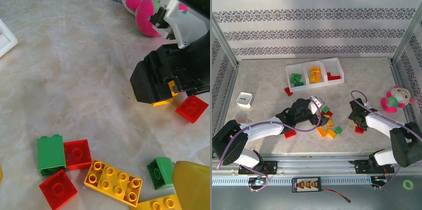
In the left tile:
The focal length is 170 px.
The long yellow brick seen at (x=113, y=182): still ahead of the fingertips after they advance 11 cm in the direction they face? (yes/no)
no
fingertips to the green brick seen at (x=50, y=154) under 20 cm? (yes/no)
yes
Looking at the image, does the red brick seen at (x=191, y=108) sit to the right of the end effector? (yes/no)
yes
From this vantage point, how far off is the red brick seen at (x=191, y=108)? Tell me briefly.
About 26.8 cm from the camera.
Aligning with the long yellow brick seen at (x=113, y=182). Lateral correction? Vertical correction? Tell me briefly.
That's 3.2 cm right and 9.6 cm down.
